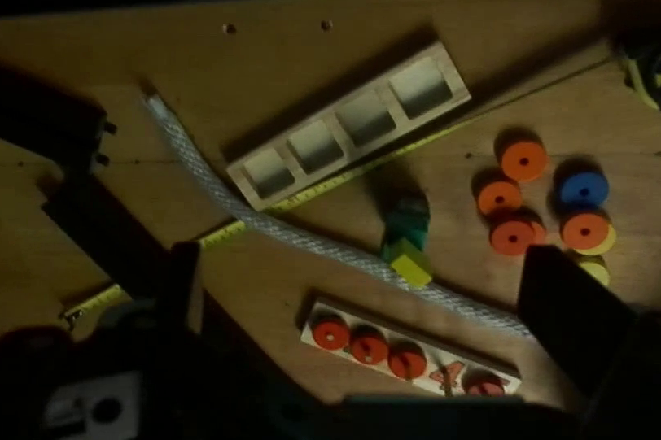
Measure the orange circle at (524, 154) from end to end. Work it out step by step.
Physical span ~ 3.4 cm
Opposite edges: (524, 141), (524, 180)
Span in pixels = 180 - 141 = 39 px
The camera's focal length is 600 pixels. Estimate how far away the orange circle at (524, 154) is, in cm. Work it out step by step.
Depth = focal length * physical span / span in pixels = 600 * 3.4 / 39 = 52.3 cm
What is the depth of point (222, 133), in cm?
55.4
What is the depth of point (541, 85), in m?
0.475
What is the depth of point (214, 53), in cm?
52.1
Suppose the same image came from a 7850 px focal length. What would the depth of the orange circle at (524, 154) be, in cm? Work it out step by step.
Depth = focal length * physical span / span in pixels = 7850 * 3.4 / 39 = 684.4 cm
